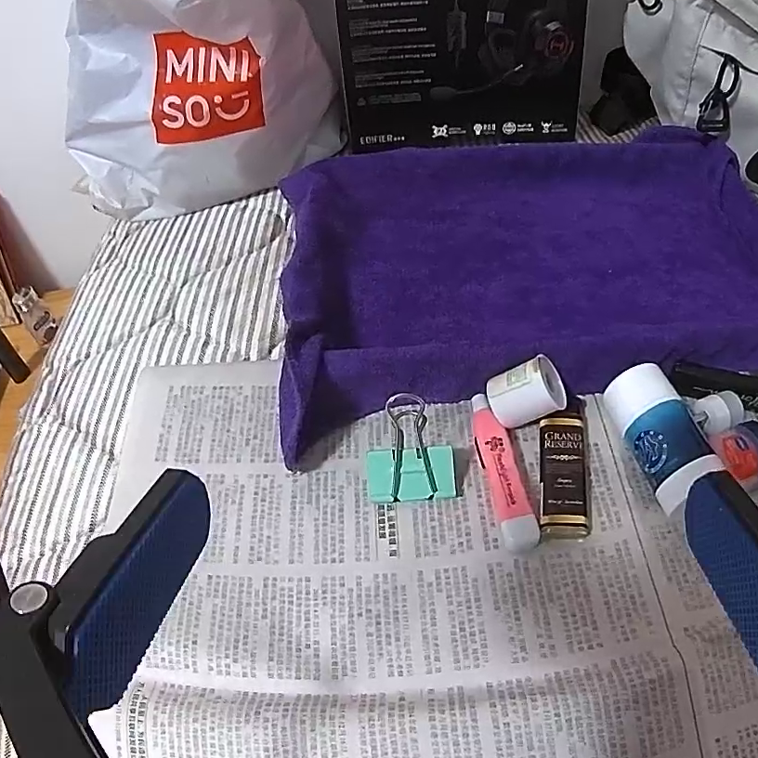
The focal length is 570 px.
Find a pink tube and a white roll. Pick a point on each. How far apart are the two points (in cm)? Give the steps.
Pink tube: pixel (505, 480), depth: about 26.2 cm
White roll: pixel (526, 389), depth: about 27.7 cm
Offset across the image: about 4.4 cm
Depth offset = 27.7 - 26.2 = 1.5 cm
Distance = sqrt(offset across the image^2 + depth offset^2) = sqrt(4.4^2 + 1.5^2) = 4.6 cm
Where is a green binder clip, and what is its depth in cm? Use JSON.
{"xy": [412, 471], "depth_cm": 26.7}
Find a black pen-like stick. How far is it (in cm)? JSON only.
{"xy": [733, 392], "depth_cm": 28.8}
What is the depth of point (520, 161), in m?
0.436
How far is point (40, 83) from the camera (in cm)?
48.2
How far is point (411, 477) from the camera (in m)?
0.267
